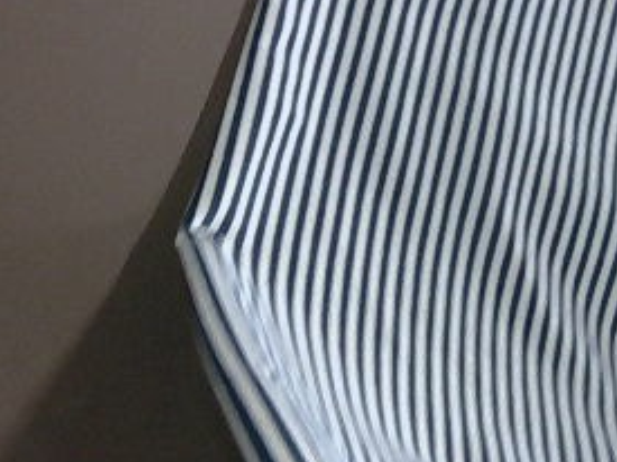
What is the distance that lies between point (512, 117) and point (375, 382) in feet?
0.327

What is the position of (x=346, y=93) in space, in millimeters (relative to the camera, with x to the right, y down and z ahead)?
(12, -44, 330)

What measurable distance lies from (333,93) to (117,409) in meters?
0.116

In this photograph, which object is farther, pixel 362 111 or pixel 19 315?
pixel 362 111

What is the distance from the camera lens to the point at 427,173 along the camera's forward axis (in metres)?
0.335

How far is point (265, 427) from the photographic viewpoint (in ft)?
0.807

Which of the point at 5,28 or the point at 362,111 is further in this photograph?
the point at 362,111

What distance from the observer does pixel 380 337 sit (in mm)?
322

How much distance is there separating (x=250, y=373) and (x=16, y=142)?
97 mm

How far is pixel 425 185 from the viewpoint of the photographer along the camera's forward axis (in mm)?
335

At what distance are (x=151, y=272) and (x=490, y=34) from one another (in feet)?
0.450

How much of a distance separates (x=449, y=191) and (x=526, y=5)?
7.1cm

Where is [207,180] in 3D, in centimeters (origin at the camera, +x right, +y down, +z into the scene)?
(-3.0, -1.5, 31.1)

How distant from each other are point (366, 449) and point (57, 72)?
14.1 centimetres

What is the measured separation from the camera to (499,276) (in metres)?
0.340

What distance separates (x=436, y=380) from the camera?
0.326 meters

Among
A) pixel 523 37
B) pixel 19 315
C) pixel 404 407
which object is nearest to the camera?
pixel 19 315

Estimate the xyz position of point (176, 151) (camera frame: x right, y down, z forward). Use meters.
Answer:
(-0.039, -0.024, 0.311)

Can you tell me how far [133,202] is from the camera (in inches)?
12.07

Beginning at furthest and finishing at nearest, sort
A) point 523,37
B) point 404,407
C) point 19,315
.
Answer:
point 523,37 → point 404,407 → point 19,315

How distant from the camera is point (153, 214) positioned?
0.308 metres

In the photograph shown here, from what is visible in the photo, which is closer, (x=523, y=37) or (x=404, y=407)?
(x=404, y=407)

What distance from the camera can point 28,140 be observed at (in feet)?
0.981
